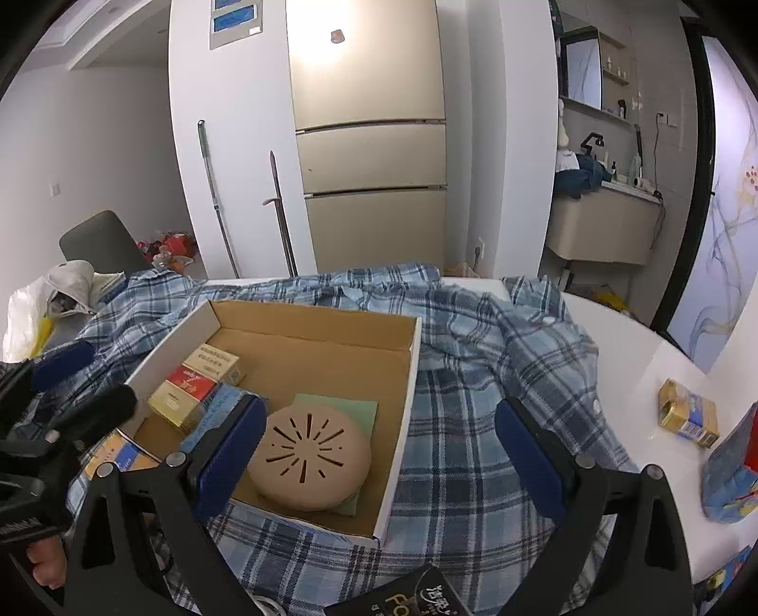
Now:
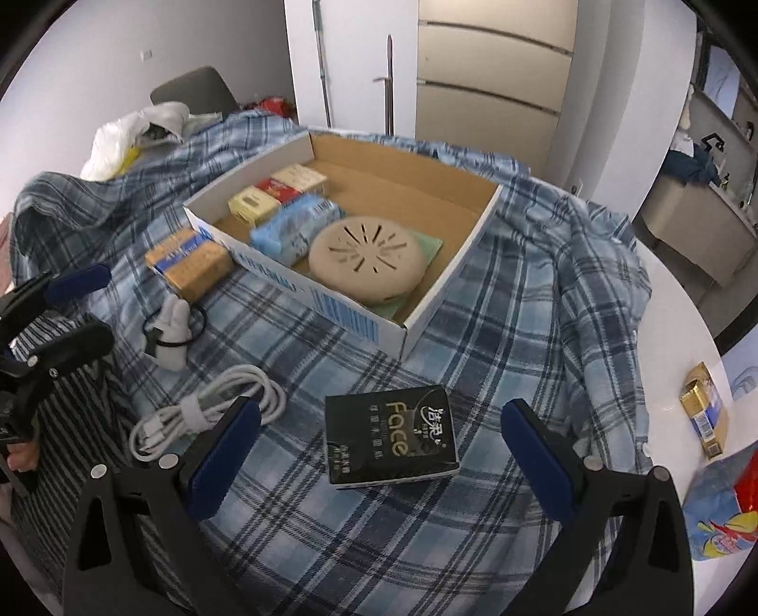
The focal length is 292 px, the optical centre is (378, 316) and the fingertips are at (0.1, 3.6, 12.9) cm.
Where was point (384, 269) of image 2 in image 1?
[331, 469]
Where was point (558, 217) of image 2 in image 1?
[484, 323]
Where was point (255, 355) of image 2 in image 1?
[235, 575]
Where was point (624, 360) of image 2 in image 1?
[598, 448]
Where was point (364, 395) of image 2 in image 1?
[361, 597]
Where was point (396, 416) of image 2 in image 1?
[399, 607]
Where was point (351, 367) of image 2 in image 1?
[334, 567]
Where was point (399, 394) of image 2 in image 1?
[393, 586]
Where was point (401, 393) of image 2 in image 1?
[395, 585]
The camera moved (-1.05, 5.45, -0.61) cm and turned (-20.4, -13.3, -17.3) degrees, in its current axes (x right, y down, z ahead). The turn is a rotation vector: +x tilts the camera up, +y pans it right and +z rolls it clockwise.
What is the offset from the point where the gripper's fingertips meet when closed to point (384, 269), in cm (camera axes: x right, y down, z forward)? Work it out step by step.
Same point in image 1: (331, 469)
Lens distortion: too large to triangulate
Depth by eye ≈ 18.4 cm
Right of the camera = (x - centre x) × depth / focal length = (384 - 378) × 18.4 / 292 = 0.4 cm
Down from the camera = (y - centre y) × depth / focal length = (269 - 316) × 18.4 / 292 = -3.0 cm
From the fingertips = (right, down, depth) - fingertips = (0.4, -3.0, 18.4) - (0.1, 3.6, 12.9) = (0.3, -6.6, 5.5) cm
If I closed now, would that point be between the fingertips? no
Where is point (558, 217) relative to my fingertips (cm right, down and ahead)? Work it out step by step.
Same point in image 1: (484, 323)
Lens distortion: too large to triangulate
Depth by eye ≈ 23.3 cm
Right of the camera ≈ 17.6 cm
Down from the camera ≈ -9.6 cm
From the fingertips = (right, down, depth) - fingertips = (17.6, -9.6, 23.3) - (0.1, 3.6, 12.9) = (17.5, -13.2, 10.4) cm
If I closed now, would that point be between the fingertips? no
